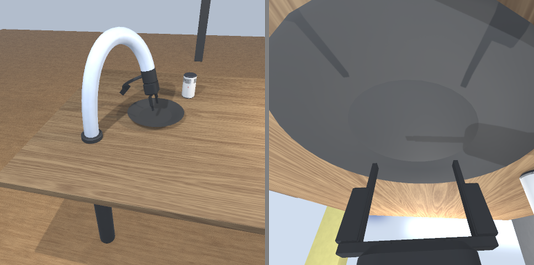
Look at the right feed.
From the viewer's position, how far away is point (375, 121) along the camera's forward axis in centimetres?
15.8

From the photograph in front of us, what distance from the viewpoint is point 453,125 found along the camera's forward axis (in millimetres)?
147

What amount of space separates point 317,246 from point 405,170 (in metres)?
2.267

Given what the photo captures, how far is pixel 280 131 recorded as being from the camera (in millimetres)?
205

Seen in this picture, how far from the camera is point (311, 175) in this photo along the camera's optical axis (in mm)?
355

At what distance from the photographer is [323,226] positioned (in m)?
1.930

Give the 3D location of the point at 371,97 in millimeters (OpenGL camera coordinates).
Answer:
(-25, 32, -131)

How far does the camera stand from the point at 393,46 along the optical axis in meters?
0.083

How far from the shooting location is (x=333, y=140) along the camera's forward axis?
186mm

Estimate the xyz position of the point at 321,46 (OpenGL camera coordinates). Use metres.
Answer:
(-0.045, 0.050, -0.086)

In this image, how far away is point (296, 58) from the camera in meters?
0.093

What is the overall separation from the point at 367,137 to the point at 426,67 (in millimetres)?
120

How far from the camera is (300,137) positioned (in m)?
0.168

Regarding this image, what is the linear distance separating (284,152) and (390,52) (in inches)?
10.65

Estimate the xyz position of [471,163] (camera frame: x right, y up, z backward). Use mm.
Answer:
(108, -47, -196)
